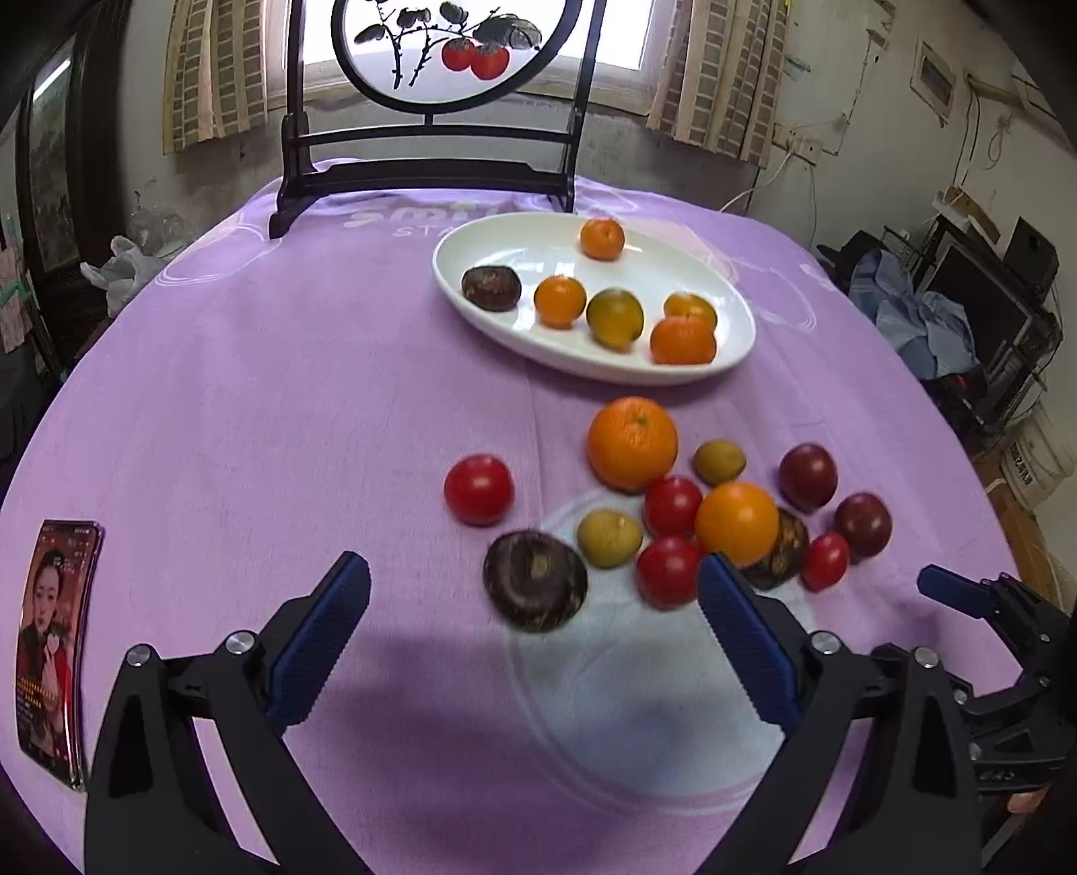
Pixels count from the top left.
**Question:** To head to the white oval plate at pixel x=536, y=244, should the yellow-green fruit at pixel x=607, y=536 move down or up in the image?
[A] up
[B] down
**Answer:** [A] up

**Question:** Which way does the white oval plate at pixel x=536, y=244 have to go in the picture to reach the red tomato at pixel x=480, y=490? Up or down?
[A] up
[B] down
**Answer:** [B] down

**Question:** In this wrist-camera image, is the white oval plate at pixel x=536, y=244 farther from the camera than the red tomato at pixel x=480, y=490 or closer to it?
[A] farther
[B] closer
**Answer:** [A] farther

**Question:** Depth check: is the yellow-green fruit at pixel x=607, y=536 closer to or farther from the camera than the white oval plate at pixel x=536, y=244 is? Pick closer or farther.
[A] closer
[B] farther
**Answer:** [A] closer

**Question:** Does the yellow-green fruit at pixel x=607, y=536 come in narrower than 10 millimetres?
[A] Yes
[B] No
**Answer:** [B] No

